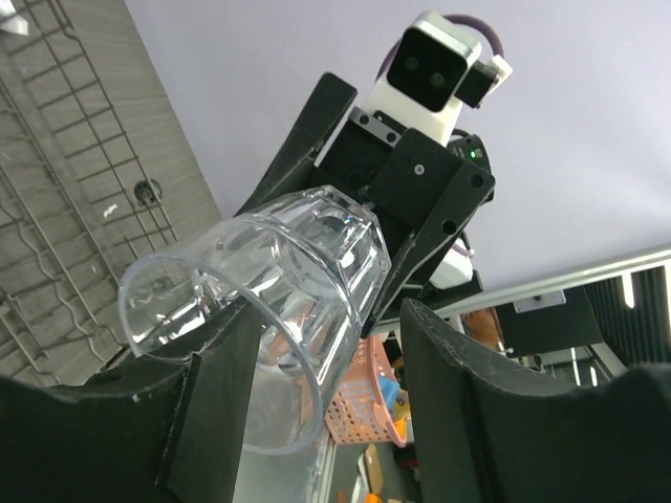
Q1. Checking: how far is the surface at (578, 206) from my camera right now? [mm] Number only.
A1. 785

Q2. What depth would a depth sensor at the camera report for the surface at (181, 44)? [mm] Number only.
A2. 757

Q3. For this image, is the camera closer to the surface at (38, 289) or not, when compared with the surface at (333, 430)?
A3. yes

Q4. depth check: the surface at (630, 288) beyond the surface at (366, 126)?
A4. yes

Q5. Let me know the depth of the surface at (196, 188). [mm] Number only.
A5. 760

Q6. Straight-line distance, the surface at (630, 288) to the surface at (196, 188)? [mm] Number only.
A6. 3789

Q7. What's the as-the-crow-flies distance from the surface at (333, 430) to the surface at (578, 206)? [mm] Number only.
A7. 768

